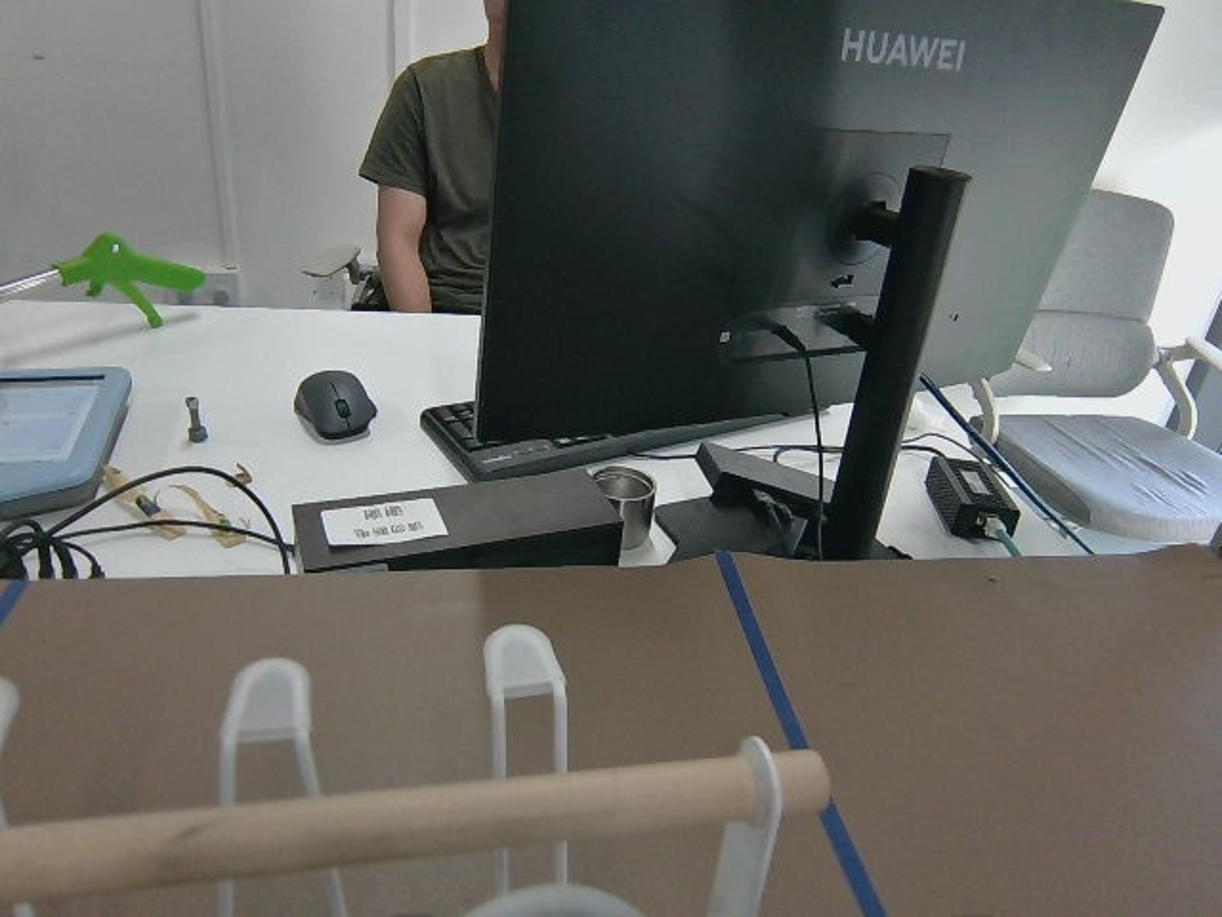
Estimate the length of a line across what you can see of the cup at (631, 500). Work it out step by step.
Actual size ≈ 6.6 cm
Opposite edges: (618, 466), (647, 539)
Size in the image = √((647 − 618)² + (539 − 466)²) = 79 px
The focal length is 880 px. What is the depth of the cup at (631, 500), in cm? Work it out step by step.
Depth = focal length × actual size ÷ size in the image = 880 × 6.6 ÷ 79 = 73.5 cm
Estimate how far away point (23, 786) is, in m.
0.367
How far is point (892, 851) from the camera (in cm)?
38.4
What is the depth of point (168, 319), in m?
1.046
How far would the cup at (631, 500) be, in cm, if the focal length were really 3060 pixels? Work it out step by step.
Depth = focal length × actual size ÷ size in the image = 3060 × 6.6 ÷ 79 = 255.6 cm
